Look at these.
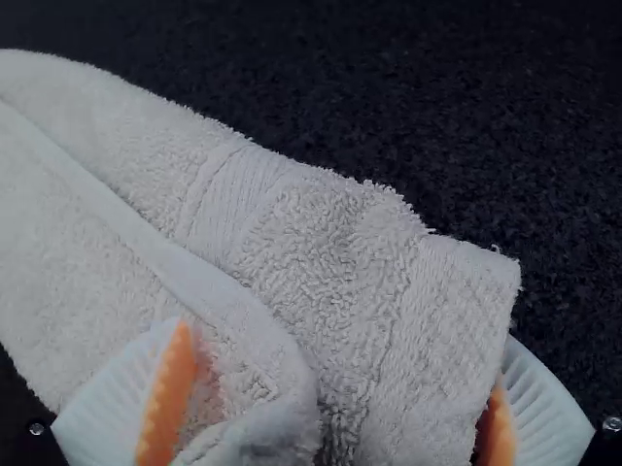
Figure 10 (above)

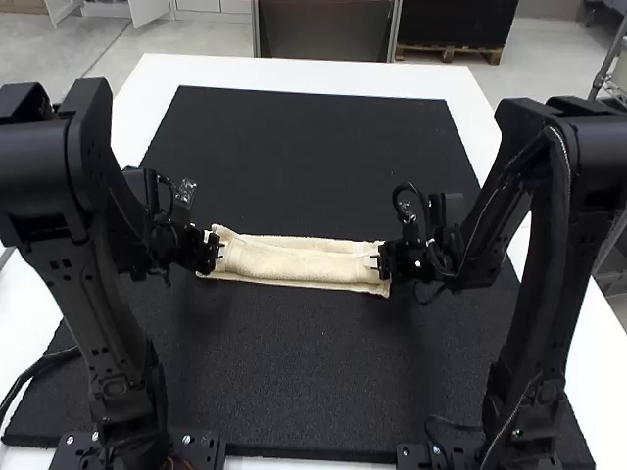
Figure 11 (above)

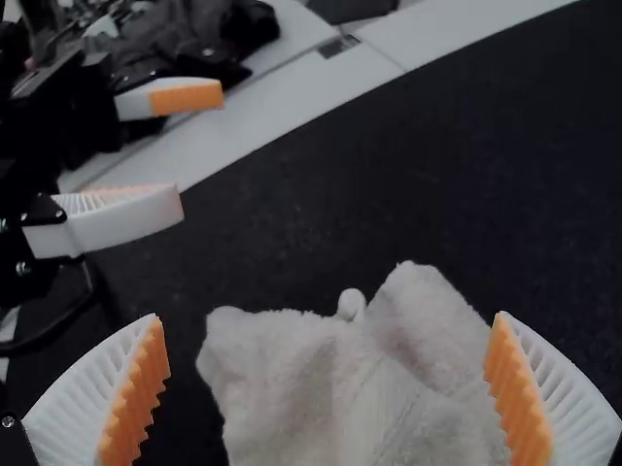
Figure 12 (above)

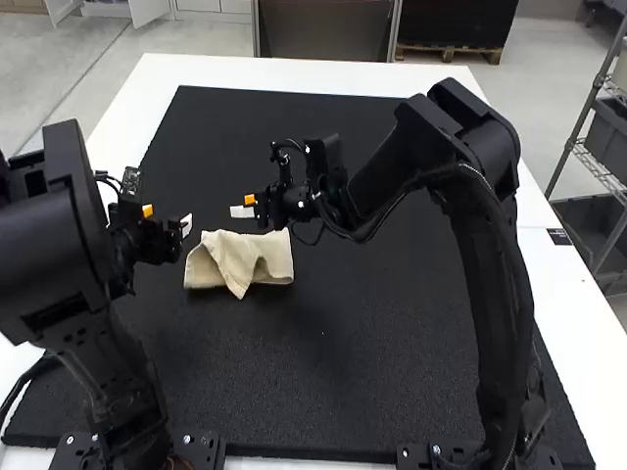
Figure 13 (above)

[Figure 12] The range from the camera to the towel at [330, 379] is 6.8 inches.
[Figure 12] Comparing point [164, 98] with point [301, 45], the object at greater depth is point [301, 45].
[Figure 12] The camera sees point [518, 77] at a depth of 14.6 inches.
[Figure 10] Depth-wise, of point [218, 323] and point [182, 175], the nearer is point [218, 323].
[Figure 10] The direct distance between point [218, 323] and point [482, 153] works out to 3.2 inches.
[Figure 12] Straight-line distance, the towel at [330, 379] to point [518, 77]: 11.9 inches.
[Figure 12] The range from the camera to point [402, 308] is 8.7 inches.
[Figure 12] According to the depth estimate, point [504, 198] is 11.4 inches from the camera.
